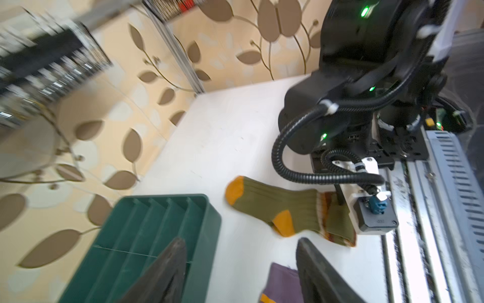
claw tip to the dark green divided tray at (147, 220) distance: 39.6 centimeters.
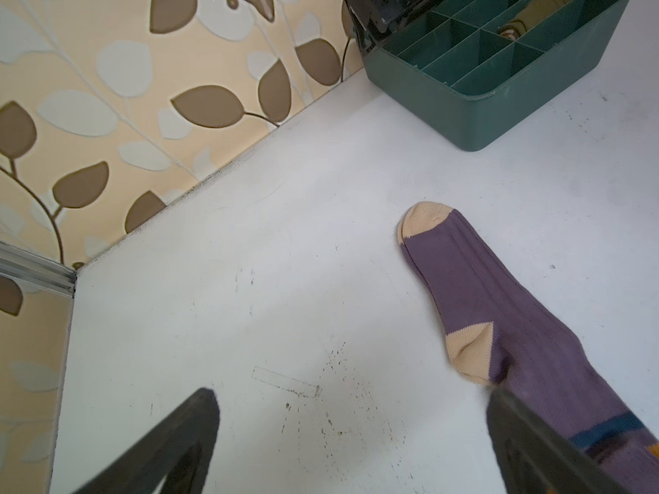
claw tip to the dark green divided plastic tray at (470, 79) distance: 38.4 centimeters.
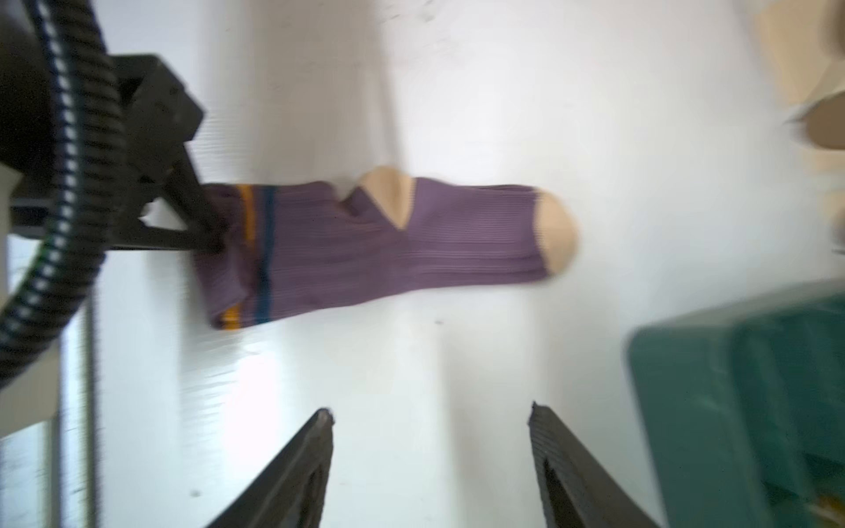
claw tip to the dark green divided tray at (764, 411) distance: 26.4 centimeters.
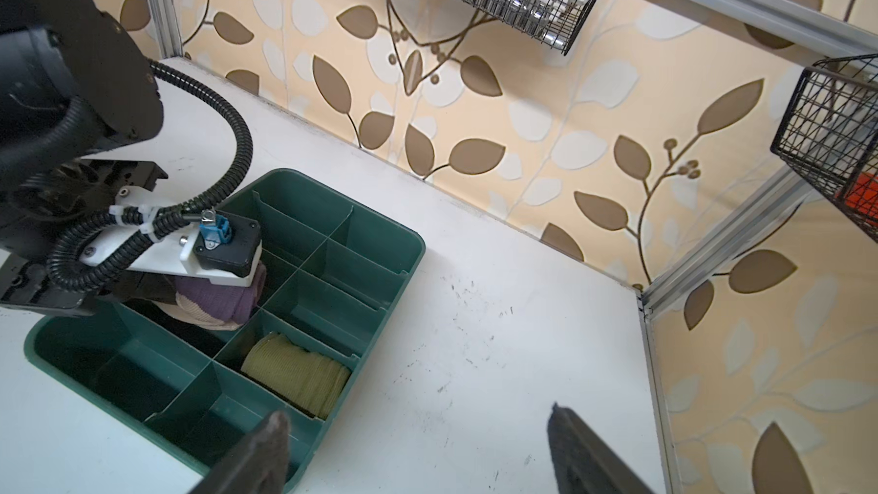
claw tip to the dark green divided tray at (156, 368) distance: 35.5 centimeters.
